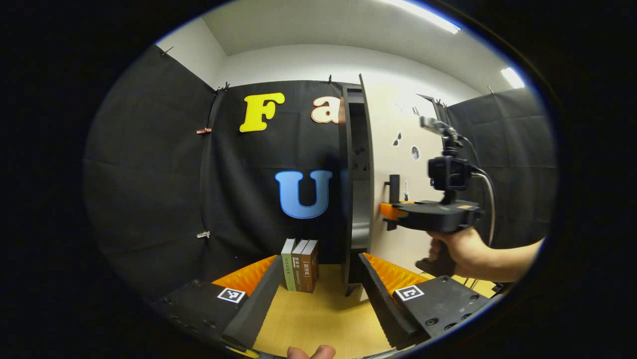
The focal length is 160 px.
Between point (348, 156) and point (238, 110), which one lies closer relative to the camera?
point (348, 156)

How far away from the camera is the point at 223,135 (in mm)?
811

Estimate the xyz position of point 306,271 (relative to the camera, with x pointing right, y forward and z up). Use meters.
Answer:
(-0.046, 0.551, -0.410)

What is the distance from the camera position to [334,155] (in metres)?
0.902

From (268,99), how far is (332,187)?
2.466ft

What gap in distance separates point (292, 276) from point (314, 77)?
1335mm

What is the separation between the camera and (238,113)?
32.74 inches

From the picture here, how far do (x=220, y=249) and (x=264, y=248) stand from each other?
0.970 ft

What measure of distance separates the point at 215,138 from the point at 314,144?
62.0cm

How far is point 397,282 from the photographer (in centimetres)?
8.0

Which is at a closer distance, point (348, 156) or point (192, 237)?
point (348, 156)

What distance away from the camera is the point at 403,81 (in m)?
0.905

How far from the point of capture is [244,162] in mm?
853

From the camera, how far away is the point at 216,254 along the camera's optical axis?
2.456 ft

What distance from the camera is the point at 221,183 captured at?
0.815 meters

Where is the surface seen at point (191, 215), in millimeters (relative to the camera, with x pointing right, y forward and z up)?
(-664, 625, -199)

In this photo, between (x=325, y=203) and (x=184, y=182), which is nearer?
(x=184, y=182)
